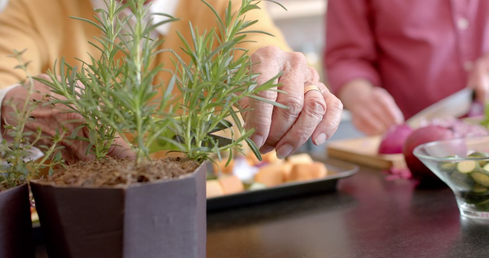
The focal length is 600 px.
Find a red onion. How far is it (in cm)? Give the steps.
Position in the image: (395, 139)
Edges: (381, 153), (408, 125)
Apparent size = √((408 - 381)² + (153 - 125)²) = 39 px
Real size ≈ 6.5 cm
Depth = focal length × real size / apparent size = 600 × 6.5 / 39 = 100.0 cm
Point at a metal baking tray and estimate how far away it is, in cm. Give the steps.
Position in the image: (272, 192)
Edges: (35, 241), (358, 168)
Apparent size = √((358 - 35)² + (241 - 168)²) = 331 px
Real size ≈ 43.6 cm
Depth = focal length × real size / apparent size = 600 × 43.6 / 331 = 79.0 cm
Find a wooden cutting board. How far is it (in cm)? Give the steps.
Position in the image: (364, 153)
Edges: (328, 145), (405, 162)
Apparent size = √((405 - 328)² + (162 - 145)²) = 79 px
Real size ≈ 14.0 cm
Depth = focal length × real size / apparent size = 600 × 14.0 / 79 = 106.3 cm
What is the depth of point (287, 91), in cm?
58.0
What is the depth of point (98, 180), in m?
0.51
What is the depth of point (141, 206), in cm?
50.2
